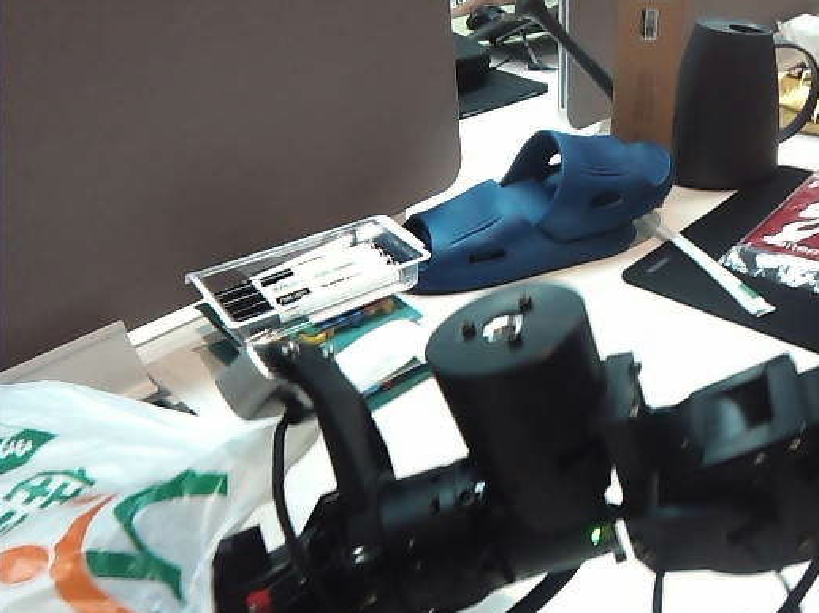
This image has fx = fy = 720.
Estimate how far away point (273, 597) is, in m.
0.246
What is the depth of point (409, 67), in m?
0.731
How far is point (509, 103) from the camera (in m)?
1.163
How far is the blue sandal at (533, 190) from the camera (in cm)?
74.9
